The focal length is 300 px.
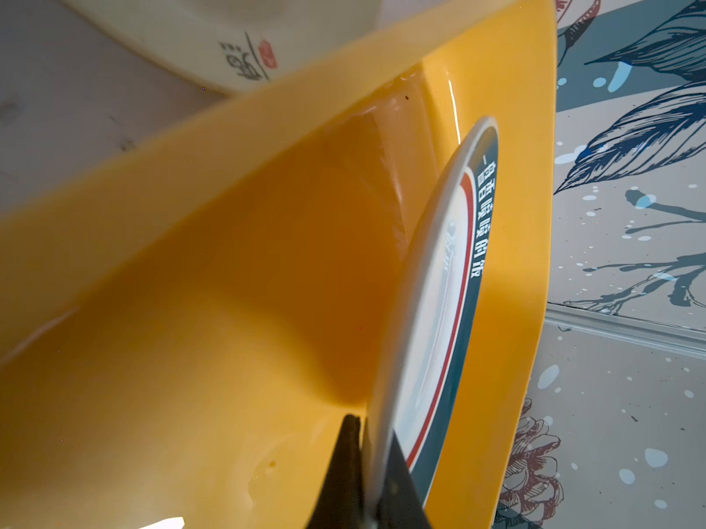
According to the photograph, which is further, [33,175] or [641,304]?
[641,304]

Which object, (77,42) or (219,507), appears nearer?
(77,42)

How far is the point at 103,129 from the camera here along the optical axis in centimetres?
8.1

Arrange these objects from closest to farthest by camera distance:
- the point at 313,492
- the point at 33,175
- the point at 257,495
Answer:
the point at 33,175 < the point at 257,495 < the point at 313,492

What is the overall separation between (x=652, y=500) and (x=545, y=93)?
0.74m

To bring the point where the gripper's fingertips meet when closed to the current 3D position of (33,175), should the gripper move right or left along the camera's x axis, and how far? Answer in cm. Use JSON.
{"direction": "left", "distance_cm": 7.9}

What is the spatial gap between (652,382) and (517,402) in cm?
62.5

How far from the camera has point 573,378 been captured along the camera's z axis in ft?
2.19

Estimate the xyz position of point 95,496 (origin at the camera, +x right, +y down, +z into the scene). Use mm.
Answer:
(-75, 63, 91)

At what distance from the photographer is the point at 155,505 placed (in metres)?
0.10

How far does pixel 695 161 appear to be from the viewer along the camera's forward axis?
0.31 metres

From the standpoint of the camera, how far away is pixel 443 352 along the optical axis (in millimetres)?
182

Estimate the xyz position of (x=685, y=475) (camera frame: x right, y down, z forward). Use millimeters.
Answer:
(597, 354, 520)

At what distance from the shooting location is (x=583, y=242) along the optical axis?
491mm

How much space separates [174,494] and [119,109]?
4.61 inches

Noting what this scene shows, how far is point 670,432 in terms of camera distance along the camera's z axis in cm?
55.1

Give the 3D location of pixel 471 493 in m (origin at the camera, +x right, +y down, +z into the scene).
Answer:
(0.078, 0.141, 0.196)

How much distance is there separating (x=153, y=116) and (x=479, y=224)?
0.17 metres

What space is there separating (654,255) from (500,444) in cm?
46.4

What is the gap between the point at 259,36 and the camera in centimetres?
10.3

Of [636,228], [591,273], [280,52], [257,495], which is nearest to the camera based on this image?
[280,52]

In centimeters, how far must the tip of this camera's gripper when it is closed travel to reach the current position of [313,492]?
8.9

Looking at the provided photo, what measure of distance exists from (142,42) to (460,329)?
0.20 m

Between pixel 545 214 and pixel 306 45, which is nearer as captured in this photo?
pixel 306 45

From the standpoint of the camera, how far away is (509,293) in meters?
0.28

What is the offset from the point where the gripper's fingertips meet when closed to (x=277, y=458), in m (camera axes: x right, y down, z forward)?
(-0.037, 0.033, 0.043)

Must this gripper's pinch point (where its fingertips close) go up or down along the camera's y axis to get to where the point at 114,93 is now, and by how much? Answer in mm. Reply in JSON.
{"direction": "up", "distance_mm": 92}
